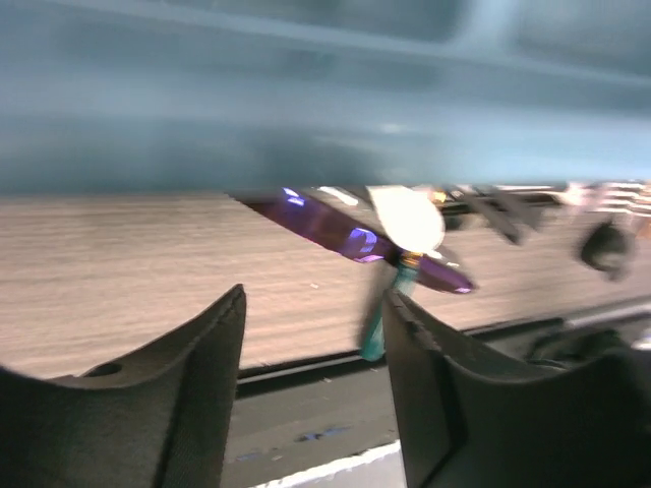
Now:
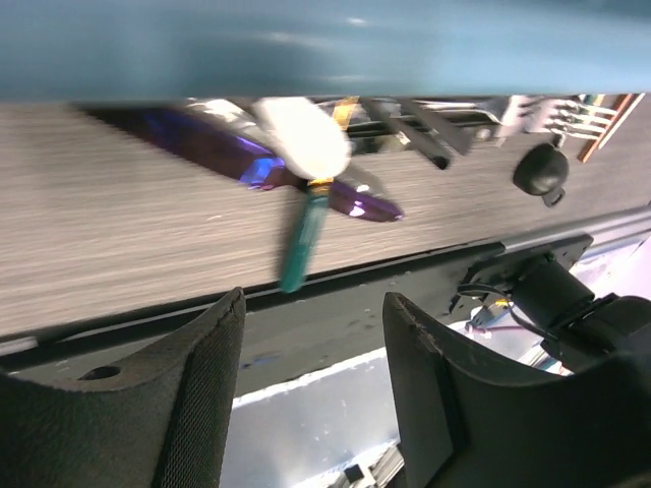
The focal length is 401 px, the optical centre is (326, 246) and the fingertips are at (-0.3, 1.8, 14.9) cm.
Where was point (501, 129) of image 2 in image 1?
[565, 208]
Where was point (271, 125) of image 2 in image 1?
[374, 206]
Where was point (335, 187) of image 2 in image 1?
[421, 260]
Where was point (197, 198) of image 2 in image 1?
[302, 269]
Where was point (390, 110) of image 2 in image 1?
[472, 192]
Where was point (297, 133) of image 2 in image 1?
[398, 213]
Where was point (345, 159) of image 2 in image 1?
[440, 233]
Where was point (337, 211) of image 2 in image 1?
[419, 282]
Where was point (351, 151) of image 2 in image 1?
[444, 227]
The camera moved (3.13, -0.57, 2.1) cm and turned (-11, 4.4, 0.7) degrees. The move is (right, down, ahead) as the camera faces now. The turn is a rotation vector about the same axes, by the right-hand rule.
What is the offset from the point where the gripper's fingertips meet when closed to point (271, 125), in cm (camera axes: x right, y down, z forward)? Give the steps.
In image 1: (374, 206)
Lens distortion: small
Without the rotation = (374, 206) rotated by (11, -4.4, -0.7) degrees = (343, 126)
Disparity in x = 343 − 271 = 72 px
Pixels from centre = 343 − 326 = 17 px
Depth = (focal length × move right − pixels from centre × move ahead) ÷ disparity = (401 × 3.13 − 17 × 2.1) ÷ 72 = (1255.13 − 35.7) ÷ 72 = 1219.43 ÷ 72 = 16.9 cm
Right of the camera = (x − centre x) × depth ÷ focal length = (271 − 326) × 16.9 ÷ 401 = -2.3 cm
Down from the camera = (y − centre y) × depth ÷ focal length = (125 − 246) × 16.9 ÷ 401 = -5.1 cm
From the fingertips = (right, down, depth) − fingertips = (-2.3, -5.1, 16.9) − (-0.3, 1.8, 14.9) = (-2.0, -6.9, 2.0) cm
Between the fingers? no
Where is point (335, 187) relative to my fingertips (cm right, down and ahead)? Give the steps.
In image 1: (421, 260)
Lens distortion: small
Without the rotation = (421, 260) rotated by (11, -4.4, -0.7) degrees = (390, 182)
Disparity in x = 390 − 335 = 55 px
Pixels from centre = 390 − 326 = 64 px
Depth = (focal length × move right − pixels from centre × move ahead) ÷ disparity = (401 × 3.13 − 64 × 2.1) ÷ 55 = (1255.13 − 134.4) ÷ 55 = 1120.73 ÷ 55 = 20.4 cm
Right of the camera = (x − centre x) × depth ÷ focal length = (335 − 326) × 20.4 ÷ 401 = 0.5 cm
Down from the camera = (y − centre y) × depth ÷ focal length = (187 − 246) × 20.4 ÷ 401 = -3.0 cm
From the fingertips = (right, down, depth) − fingertips = (0.5, -3.0, 20.4) − (-0.3, 1.8, 14.9) = (0.8, -4.8, 5.5) cm
Between the fingers? no
